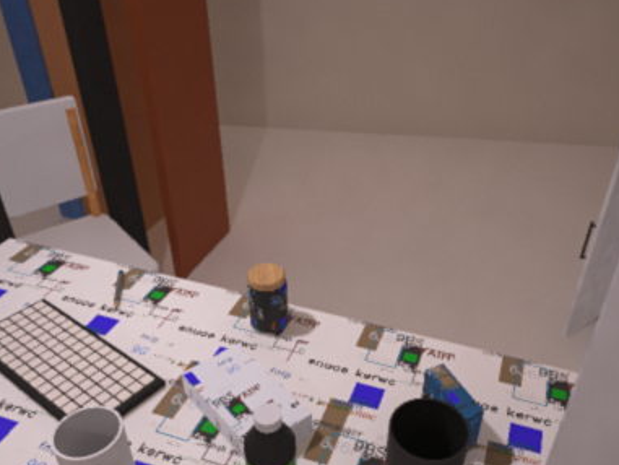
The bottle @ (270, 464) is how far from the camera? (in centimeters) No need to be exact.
63 centimeters

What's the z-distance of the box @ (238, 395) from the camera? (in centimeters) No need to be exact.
79 centimeters

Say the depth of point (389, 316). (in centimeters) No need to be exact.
227 centimeters

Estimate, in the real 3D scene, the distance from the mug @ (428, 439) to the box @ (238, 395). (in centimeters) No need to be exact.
26 centimeters

